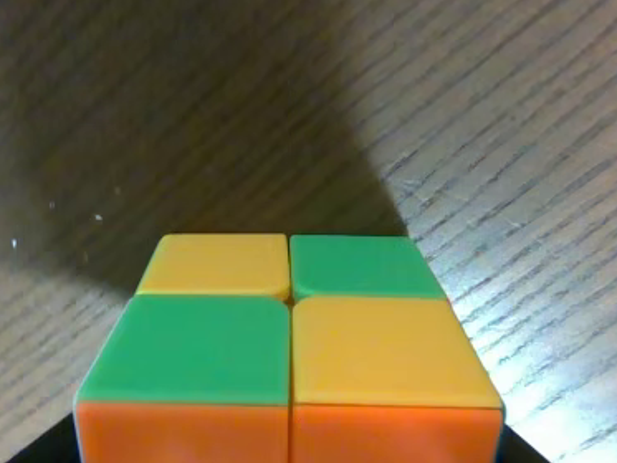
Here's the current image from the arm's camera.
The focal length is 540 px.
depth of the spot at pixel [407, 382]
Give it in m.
The camera is 0.065 metres from the spot at pixel [407, 382].
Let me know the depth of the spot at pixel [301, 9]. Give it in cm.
About 9.2 centimetres.
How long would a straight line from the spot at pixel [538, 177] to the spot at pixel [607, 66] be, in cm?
I'd say 2.3 centimetres.
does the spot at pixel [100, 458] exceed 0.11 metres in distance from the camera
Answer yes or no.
no
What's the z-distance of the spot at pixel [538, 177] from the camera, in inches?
Close to 4.2 inches.
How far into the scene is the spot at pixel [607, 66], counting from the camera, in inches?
3.9 inches, roughly.
